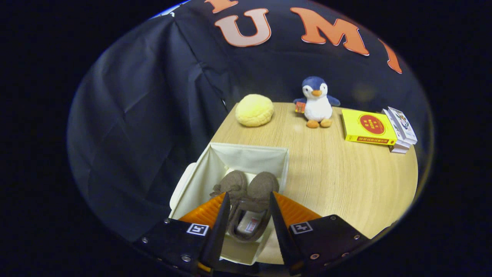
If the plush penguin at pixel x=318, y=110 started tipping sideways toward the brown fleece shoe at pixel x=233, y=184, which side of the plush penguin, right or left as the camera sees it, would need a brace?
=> left
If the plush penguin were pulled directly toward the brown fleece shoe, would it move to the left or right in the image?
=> left
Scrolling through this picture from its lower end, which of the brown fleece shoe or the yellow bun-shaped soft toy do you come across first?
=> the brown fleece shoe
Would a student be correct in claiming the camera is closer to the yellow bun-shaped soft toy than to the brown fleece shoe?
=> no
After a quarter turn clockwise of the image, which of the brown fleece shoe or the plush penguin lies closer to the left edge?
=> the brown fleece shoe
